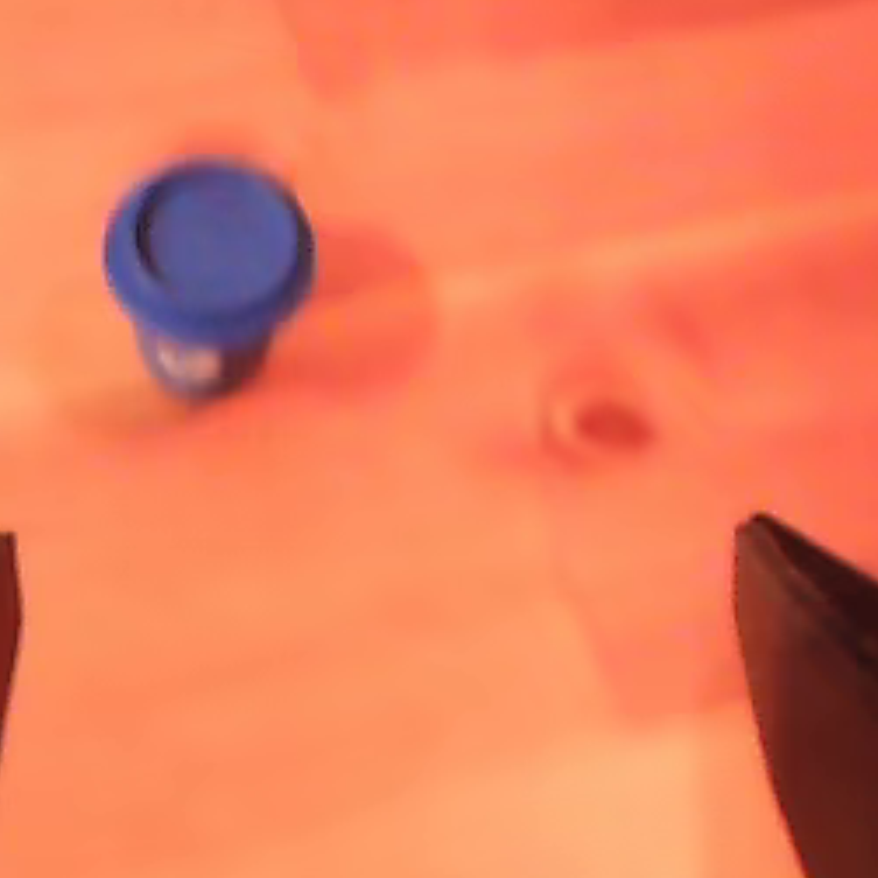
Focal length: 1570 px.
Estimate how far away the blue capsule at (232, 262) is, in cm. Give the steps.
True size ≈ 3.5 cm
Edges: (129, 314), (310, 223)
Size in pixels = √((310 - 129)² + (314 - 223)²) = 203 px
Distance from the camera = focal length · true size / size in pixels = 1570 · 3.5 / 203 = 27.1 cm
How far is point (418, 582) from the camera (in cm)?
28.7
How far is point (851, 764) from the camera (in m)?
0.103
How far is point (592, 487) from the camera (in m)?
0.299
